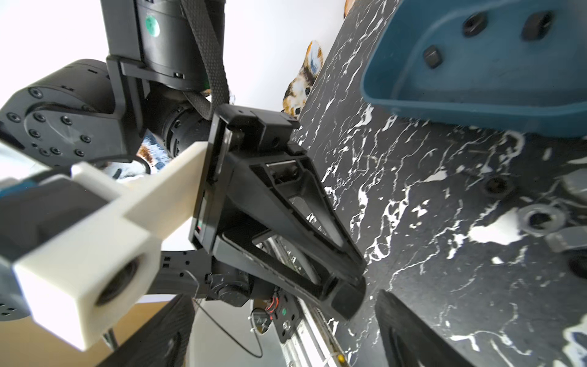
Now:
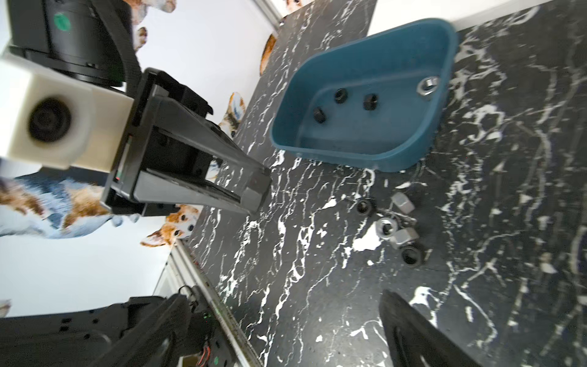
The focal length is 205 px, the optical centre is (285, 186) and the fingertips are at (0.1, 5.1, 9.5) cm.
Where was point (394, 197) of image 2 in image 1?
[570, 177]
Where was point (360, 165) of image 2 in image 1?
[499, 127]
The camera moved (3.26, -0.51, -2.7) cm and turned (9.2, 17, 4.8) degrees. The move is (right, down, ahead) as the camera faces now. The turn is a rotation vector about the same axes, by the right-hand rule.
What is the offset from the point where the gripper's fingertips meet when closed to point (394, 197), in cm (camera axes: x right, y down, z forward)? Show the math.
Same point in image 1: (570, 177)
Lens distortion: small
Corrected for the turn = (570, 177) rotated by (-9.2, -17, -4.8) degrees = (441, 193)
Parallax in x = 441 - 394 = 47 px
Pixels from centre = 441 - 285 = 156 px
Depth = (focal length * move right - pixels from centre * move ahead) / parallax = (205 * 3.26 - 156 * (-2.7)) / 47 = (668.3 - (-421.2)) / 47 = 1089.5 / 47 = 23.2 cm
Right of the camera = (x - centre x) * depth / focal length = (394 - 285) * 23.2 / 205 = 12.3 cm
Down from the camera = (y - centre y) * depth / focal length = (197 - 186) * 23.2 / 205 = 1.2 cm
Offset = (right, down, depth) - fingertips = (12.3, 1.2, 23.2) - (0.1, 5.1, 9.5) = (12.2, -3.9, 13.7) cm
Between the fingers? no
